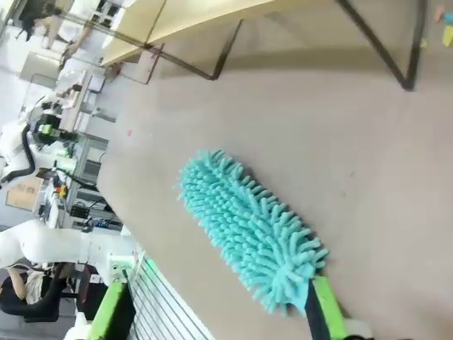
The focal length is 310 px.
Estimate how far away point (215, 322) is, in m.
0.45
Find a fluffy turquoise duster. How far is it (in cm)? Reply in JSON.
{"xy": [263, 240], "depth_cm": 36.6}
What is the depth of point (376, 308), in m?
0.26
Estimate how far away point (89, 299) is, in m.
2.29
